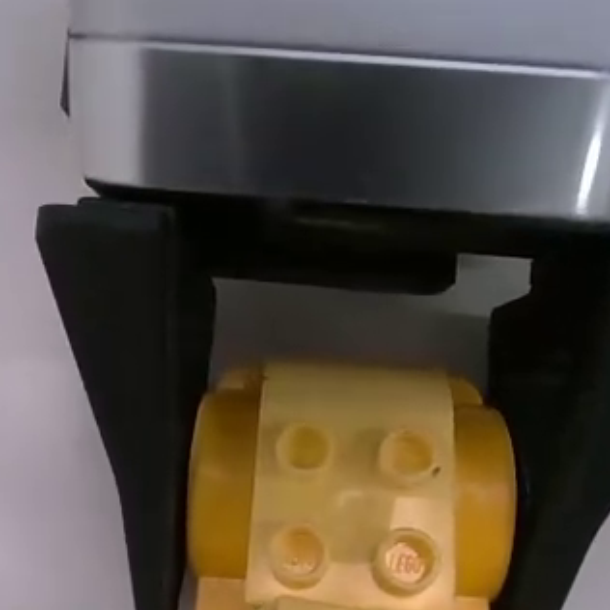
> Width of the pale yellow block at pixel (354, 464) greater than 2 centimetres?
Yes.
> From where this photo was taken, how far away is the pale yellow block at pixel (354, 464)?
The camera is separated from the pale yellow block at pixel (354, 464) by 12.0 centimetres.
